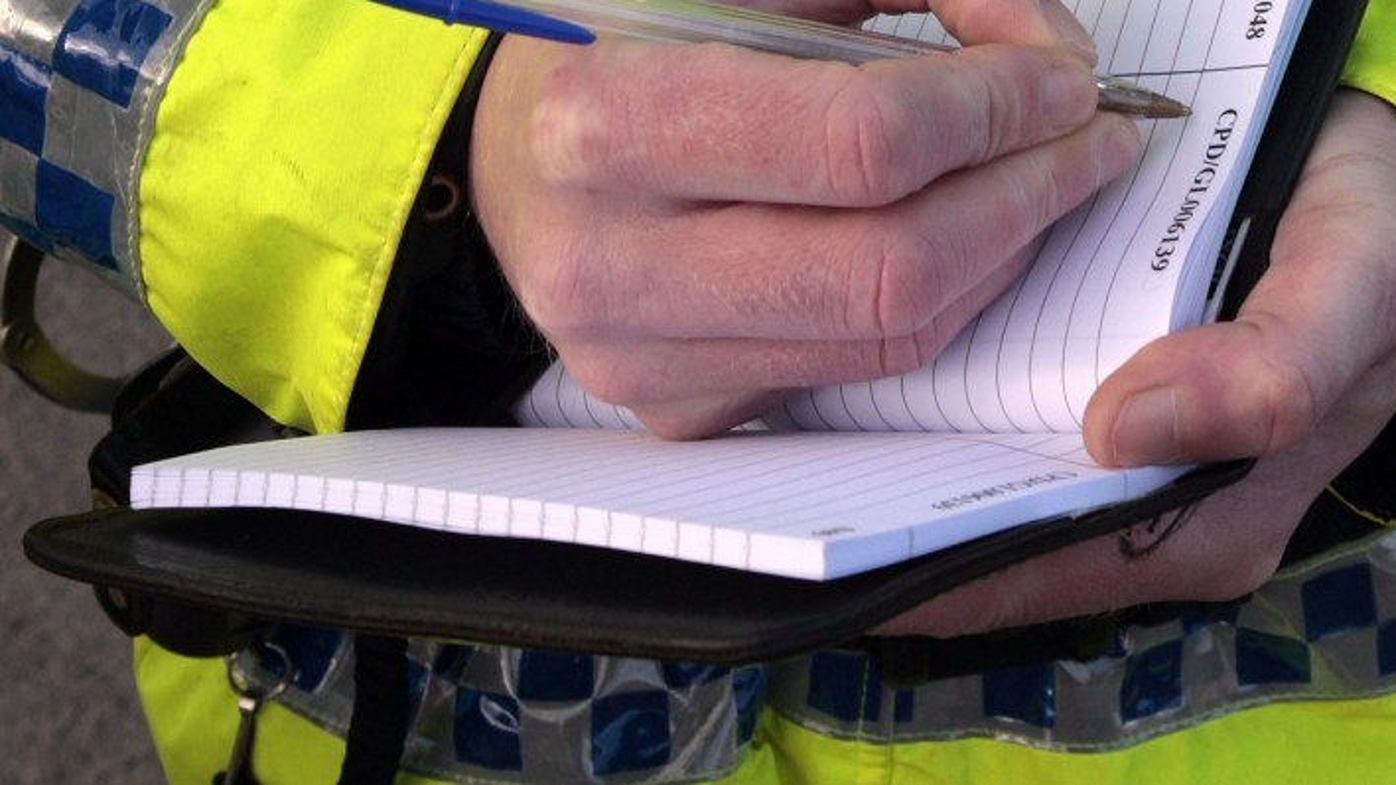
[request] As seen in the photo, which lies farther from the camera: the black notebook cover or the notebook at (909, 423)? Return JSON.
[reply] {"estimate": "notebook"}
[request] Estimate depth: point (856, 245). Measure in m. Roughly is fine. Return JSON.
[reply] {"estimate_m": 0.43}
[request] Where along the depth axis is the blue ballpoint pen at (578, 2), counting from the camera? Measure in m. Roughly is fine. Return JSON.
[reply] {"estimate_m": 0.42}
